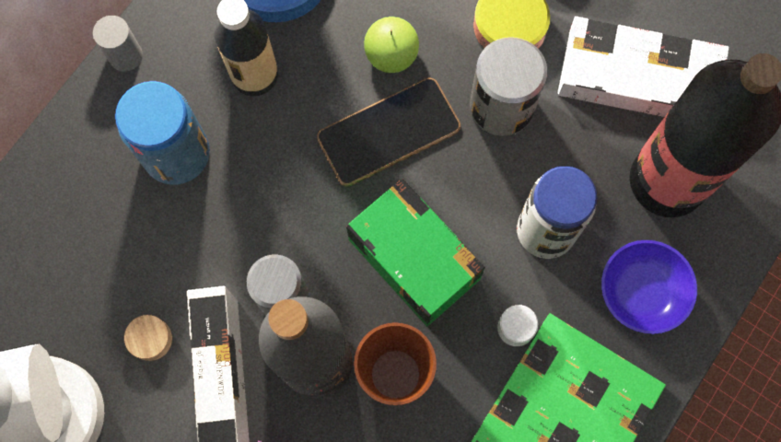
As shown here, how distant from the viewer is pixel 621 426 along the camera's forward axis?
1068 mm

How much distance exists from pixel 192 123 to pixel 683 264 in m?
0.540

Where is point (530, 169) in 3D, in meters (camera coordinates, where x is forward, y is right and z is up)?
(1.151, 0.158, 0.057)

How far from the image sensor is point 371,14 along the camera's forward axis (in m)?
1.201

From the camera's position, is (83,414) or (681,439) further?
(681,439)

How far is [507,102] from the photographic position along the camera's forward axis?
3.473ft

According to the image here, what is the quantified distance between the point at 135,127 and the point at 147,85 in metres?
0.047

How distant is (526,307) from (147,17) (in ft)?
1.819

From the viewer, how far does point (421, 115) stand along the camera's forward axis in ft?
3.805

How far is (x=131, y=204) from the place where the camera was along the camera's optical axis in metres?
1.145

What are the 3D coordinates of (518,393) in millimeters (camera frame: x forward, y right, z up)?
(1078, 135, -182)

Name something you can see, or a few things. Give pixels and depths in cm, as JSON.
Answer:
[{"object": "cylinder", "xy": [518, 325], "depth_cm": 107.6}]

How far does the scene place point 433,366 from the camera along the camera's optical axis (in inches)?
39.14

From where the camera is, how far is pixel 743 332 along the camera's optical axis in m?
1.914

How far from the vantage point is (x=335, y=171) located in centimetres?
114.4

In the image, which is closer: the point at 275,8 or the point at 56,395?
the point at 56,395

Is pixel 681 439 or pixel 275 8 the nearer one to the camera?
pixel 275 8

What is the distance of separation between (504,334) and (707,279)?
0.780 ft
